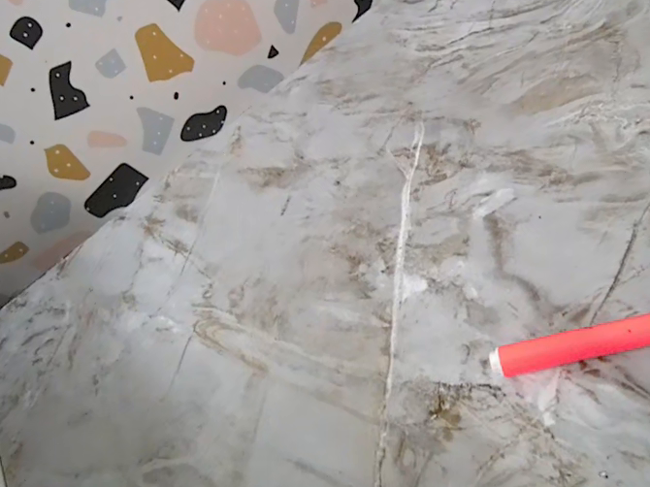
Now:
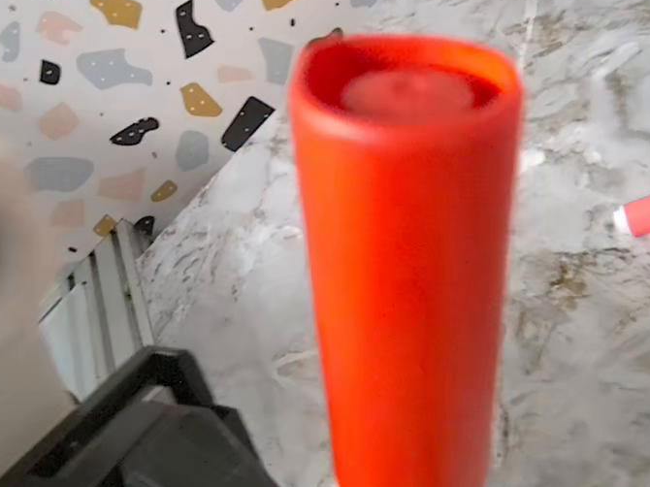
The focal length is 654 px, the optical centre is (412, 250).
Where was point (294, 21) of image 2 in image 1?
[177, 95]
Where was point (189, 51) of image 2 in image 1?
[60, 113]
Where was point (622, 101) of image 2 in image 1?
[498, 243]
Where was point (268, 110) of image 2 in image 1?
[141, 178]
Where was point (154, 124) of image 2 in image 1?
[10, 183]
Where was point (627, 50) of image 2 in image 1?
[503, 196]
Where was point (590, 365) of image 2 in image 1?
out of view
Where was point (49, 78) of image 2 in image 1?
out of view
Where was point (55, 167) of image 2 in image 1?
out of view
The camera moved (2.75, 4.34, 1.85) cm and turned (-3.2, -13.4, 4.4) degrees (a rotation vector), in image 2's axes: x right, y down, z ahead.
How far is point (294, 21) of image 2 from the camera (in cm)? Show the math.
In image 1: (177, 95)
Lens distortion: small, but non-square pixels can throw off triangulation
Estimated depth ≈ 60.7 cm
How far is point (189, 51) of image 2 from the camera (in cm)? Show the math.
In image 1: (60, 113)
Lens distortion: small, but non-square pixels can throw off triangulation
Estimated depth ≈ 58.1 cm
